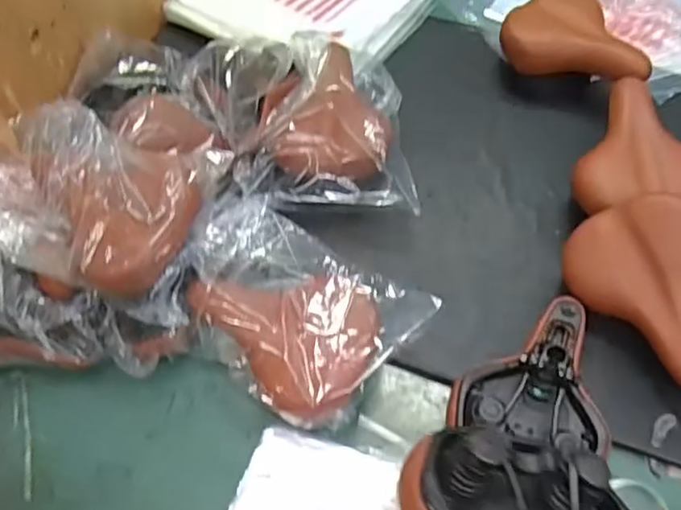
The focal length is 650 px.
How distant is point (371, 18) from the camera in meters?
1.185

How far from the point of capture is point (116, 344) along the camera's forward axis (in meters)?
0.872

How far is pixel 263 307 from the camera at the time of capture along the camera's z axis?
34.07 inches

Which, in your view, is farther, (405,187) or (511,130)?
(511,130)

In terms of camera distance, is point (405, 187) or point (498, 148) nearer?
point (405, 187)

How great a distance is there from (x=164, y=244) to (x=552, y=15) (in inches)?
29.87

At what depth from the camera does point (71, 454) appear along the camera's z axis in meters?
0.845

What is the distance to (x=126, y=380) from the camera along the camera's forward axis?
0.885m

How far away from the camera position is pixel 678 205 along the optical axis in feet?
2.685

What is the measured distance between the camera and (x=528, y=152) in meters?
1.057

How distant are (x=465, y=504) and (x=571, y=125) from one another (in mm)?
757

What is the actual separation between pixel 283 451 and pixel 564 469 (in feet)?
1.317

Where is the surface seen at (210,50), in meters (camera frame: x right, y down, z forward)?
(-0.213, -0.335, 1.062)

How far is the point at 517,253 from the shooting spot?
0.947m

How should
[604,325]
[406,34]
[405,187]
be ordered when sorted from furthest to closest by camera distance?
[406,34] > [405,187] > [604,325]

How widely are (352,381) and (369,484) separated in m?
0.134

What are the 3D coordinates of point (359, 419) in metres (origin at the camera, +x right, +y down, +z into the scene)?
(0.025, 0.215, 0.847)

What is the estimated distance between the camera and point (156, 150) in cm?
90.4

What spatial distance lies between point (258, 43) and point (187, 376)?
0.571m

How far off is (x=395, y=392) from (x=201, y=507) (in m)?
0.286

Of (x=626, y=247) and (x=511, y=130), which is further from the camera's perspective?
(x=511, y=130)

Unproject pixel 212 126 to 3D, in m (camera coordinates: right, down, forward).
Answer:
(-0.196, -0.196, 0.991)

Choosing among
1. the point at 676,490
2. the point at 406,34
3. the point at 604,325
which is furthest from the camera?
the point at 406,34
